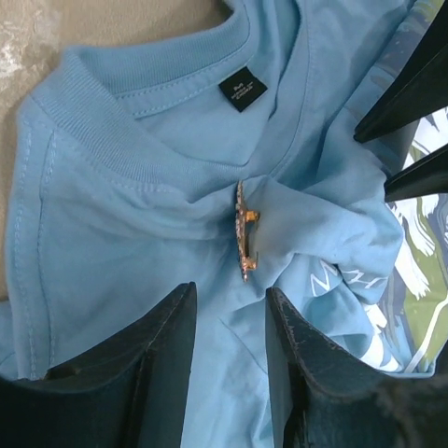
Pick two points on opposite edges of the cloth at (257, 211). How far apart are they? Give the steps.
Real size: about 15.5 cm
Opposite edges: (18, 139), (396, 254)
Apparent size = sqrt((396 - 18)^2 + (254 - 139)^2) = 395 px
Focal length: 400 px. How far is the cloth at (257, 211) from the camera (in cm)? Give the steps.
Distance from the camera = focal length * real size / apparent size = 400 * 15.5 / 395 = 15.7 cm
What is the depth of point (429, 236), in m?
0.300
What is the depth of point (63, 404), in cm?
4.2
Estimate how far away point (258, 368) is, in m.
0.214
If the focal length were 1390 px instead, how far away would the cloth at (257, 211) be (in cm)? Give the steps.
Distance from the camera = focal length * real size / apparent size = 1390 * 15.5 / 395 = 54.5 cm
